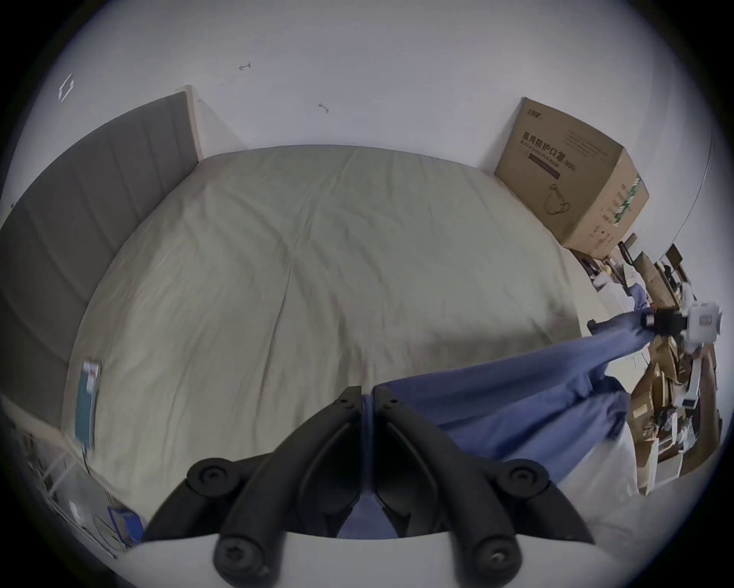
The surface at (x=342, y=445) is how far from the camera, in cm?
Approx. 7 cm.
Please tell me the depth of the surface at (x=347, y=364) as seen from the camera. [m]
Approx. 0.26 m.
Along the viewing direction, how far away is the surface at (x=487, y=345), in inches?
Approx. 12 in.
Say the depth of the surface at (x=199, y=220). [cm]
Approx. 40 cm.
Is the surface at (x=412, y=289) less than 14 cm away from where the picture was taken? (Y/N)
N.
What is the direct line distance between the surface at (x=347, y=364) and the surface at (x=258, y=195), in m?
Approx. 0.47 m.
